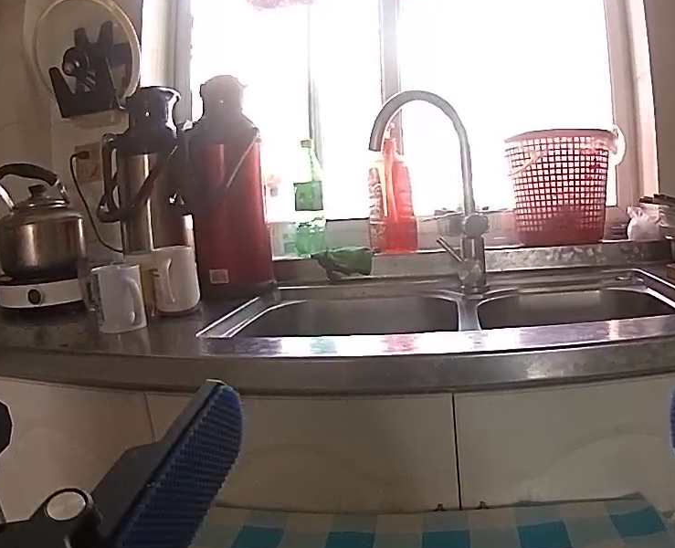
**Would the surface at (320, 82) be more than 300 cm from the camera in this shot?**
No

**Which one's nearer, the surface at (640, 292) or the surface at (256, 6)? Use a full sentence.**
Of the surface at (640, 292) and the surface at (256, 6), the camera is closer to the surface at (640, 292).

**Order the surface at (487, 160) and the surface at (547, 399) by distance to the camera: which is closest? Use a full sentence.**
Between the surface at (487, 160) and the surface at (547, 399), the lens is nearest to the surface at (547, 399).

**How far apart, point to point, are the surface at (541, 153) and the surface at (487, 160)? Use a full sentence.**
The vector from the surface at (541, 153) to the surface at (487, 160) has a length of 23.0 cm.

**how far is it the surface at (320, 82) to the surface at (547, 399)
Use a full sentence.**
Measured in 3D, the distance from the surface at (320, 82) to the surface at (547, 399) is 93.9 cm.

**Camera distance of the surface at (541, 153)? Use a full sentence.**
The range from the camera to the surface at (541, 153) is 98.9 cm.

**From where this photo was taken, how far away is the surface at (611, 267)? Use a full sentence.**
The distance from the camera to the surface at (611, 267) is 102.3 cm.

